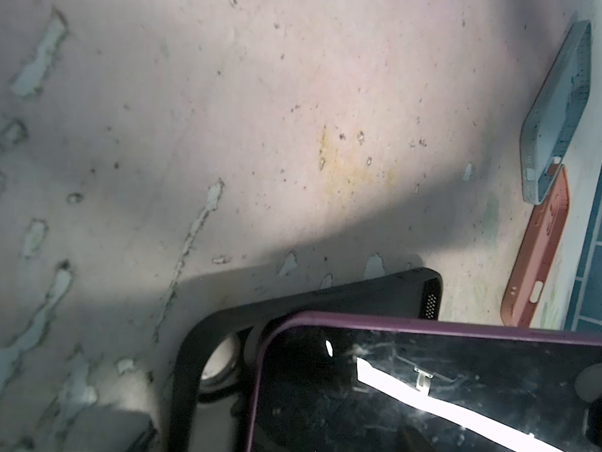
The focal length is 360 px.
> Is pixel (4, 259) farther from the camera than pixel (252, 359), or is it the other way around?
pixel (252, 359)
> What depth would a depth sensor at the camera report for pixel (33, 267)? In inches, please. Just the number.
2.6
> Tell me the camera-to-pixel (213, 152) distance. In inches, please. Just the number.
3.7
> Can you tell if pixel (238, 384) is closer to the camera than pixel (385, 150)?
yes
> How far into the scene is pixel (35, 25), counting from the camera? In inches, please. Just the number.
2.5
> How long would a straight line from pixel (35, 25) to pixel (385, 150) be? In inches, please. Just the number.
4.8
